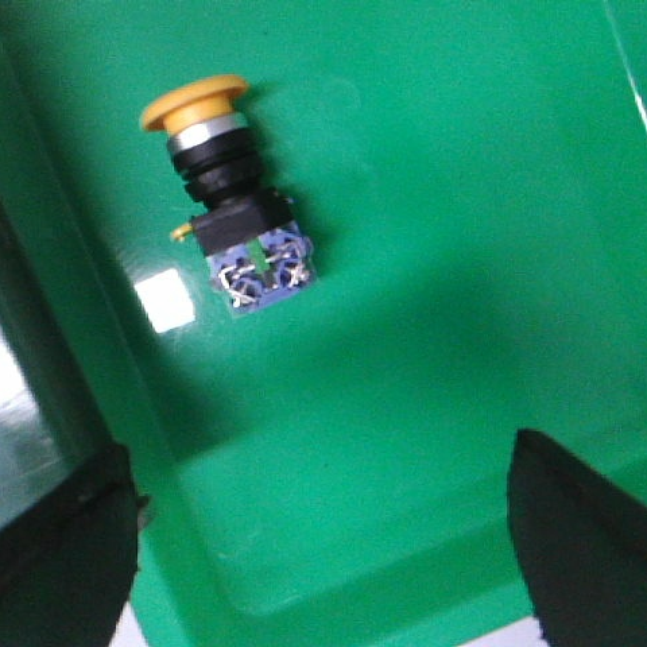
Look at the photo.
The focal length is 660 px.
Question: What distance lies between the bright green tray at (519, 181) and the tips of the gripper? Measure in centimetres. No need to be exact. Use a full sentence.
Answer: The straight-line distance between the gripper tips and the bright green tray at (519, 181) is 18 centimetres.

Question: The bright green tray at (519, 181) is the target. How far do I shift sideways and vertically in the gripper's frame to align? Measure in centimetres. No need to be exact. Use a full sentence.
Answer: The in-plane displacement from the gripper axis to the bright green tray at (519, 181) amounts to 8 centimetres right and 3 centimetres up.

